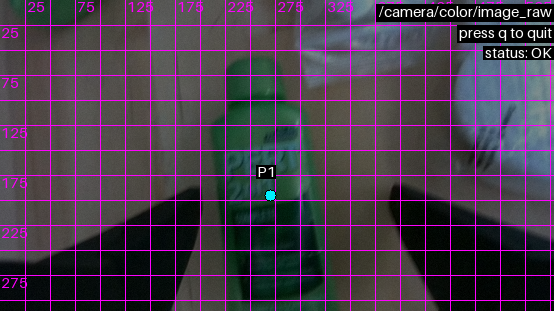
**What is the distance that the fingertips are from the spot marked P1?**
2.6 cm

